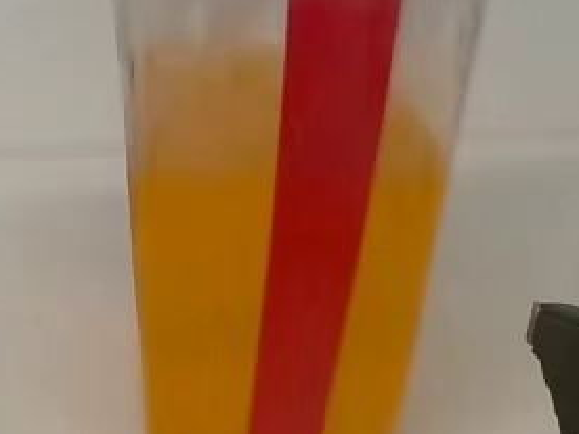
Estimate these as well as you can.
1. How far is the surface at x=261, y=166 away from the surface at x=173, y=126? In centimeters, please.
1.2 cm
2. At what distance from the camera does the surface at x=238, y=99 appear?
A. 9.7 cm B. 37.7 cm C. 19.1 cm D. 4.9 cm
A
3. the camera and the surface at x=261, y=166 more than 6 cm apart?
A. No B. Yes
B
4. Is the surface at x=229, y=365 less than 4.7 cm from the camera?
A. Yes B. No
B
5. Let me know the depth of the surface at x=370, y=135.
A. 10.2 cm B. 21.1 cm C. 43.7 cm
A
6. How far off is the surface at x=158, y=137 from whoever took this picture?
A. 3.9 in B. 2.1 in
A
